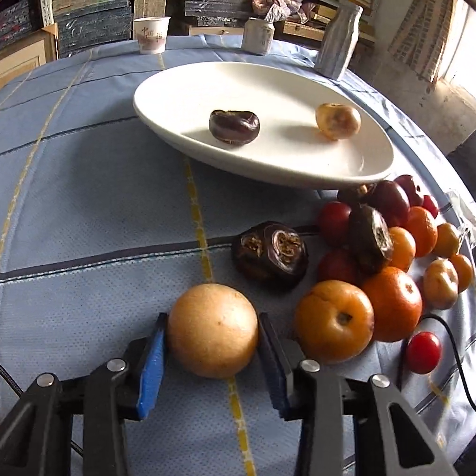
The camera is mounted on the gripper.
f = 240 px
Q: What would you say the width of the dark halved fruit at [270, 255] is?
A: About 4.5cm
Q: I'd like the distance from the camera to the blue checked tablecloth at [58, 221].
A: About 15.0cm
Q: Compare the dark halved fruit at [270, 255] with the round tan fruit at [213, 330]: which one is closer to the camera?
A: The round tan fruit
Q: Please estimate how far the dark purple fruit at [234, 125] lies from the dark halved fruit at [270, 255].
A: About 10.2cm
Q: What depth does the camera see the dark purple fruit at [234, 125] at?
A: About 15.9cm
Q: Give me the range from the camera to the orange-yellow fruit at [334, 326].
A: About 10.2cm
